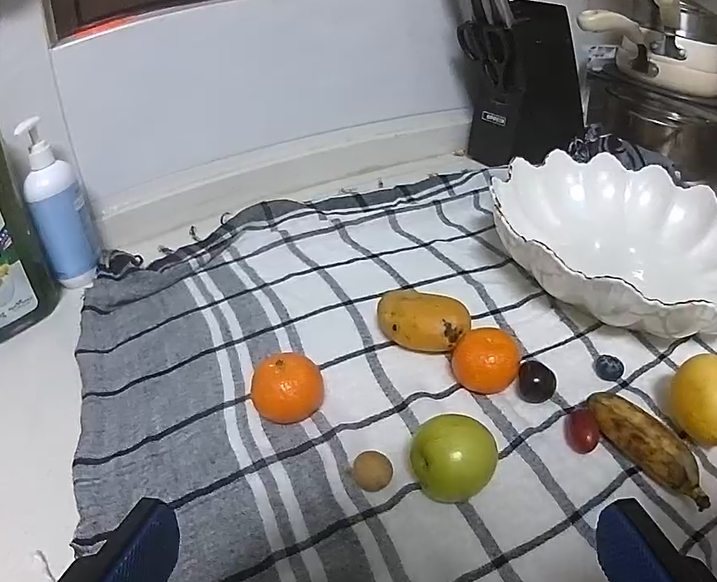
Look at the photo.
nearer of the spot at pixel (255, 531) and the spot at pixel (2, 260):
spot at pixel (255, 531)
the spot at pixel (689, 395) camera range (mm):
268
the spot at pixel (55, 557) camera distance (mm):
242
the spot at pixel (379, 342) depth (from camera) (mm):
383
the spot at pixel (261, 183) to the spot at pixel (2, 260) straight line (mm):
314
